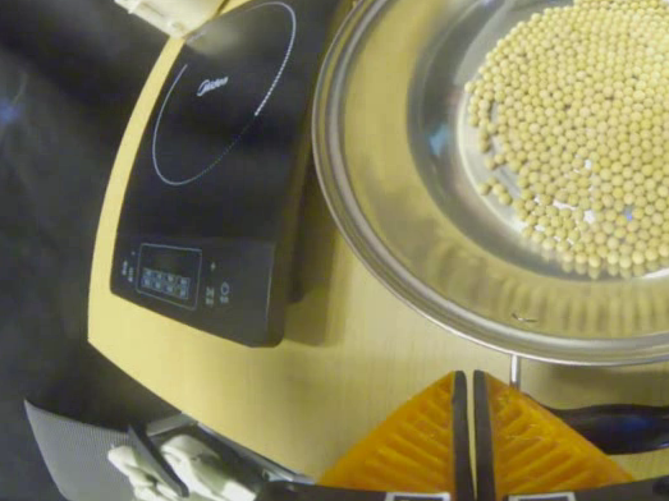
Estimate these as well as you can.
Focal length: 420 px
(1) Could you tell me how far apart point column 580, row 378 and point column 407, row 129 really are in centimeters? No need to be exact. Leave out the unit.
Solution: 18
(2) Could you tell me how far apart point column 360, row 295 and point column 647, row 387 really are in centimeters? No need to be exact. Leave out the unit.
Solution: 19
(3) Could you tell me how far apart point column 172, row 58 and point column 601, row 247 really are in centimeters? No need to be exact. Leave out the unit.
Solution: 67
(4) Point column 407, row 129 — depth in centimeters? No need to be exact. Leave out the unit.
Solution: 23
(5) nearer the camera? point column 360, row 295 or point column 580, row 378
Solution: point column 580, row 378
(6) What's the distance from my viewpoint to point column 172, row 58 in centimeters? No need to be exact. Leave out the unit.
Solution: 57
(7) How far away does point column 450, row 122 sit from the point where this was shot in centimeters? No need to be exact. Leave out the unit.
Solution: 23
